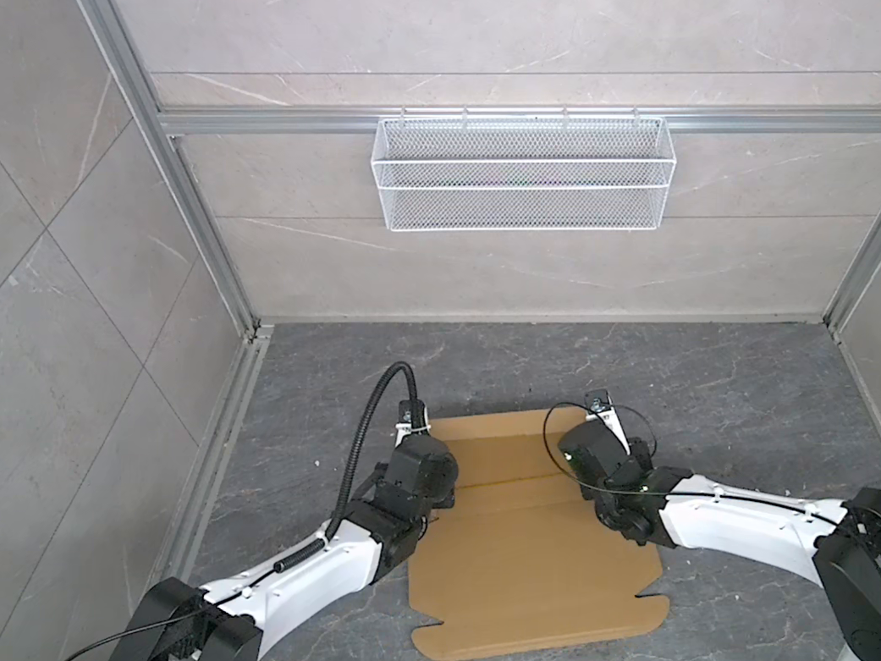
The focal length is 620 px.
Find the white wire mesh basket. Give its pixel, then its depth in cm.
(465, 172), 91.9 cm
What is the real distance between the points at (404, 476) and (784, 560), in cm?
38.8
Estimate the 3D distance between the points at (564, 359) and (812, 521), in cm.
69.3
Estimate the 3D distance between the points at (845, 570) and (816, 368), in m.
0.791
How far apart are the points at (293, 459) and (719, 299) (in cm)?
86.2
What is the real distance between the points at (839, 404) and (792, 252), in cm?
29.3
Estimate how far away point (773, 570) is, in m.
0.913
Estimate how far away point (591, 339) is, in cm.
121.0
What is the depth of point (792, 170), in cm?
102.3
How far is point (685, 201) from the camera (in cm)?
106.5
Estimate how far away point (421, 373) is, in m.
1.153
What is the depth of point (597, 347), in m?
1.199
